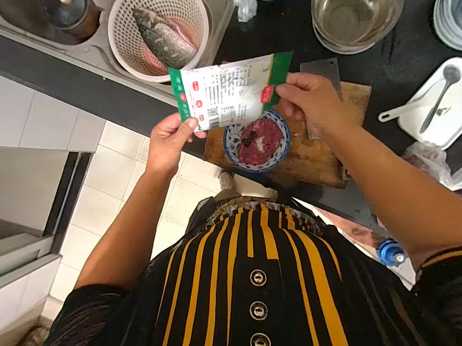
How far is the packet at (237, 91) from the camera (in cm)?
31.1
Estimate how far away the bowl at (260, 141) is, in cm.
48.4
